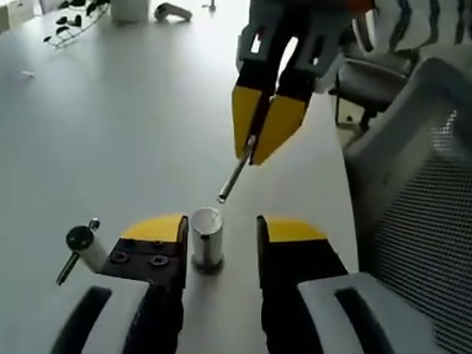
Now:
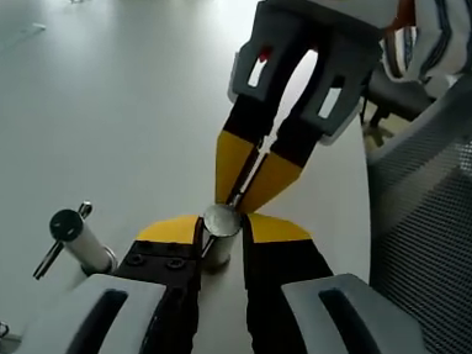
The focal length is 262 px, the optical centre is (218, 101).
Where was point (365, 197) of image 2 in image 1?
[348, 191]
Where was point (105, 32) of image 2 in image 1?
[91, 74]
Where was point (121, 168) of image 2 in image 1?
[120, 193]
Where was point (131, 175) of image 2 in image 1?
[130, 198]
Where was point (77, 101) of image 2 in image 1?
[73, 139]
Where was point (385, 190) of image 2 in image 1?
[367, 182]
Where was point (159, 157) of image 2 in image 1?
[153, 179]
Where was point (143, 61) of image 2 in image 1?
[129, 96]
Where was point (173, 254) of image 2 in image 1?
on the gripper
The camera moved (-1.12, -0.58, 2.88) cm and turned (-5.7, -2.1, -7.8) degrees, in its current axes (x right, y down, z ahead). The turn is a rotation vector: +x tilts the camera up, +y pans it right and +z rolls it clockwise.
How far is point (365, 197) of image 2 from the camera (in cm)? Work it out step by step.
In image 1: (348, 191)
Lens distortion: too large to triangulate
Depth by eye ≈ 21.3 cm
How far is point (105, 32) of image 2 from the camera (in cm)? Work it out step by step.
In image 1: (91, 74)
Lens distortion: too large to triangulate
Depth by eye ≈ 42.1 cm
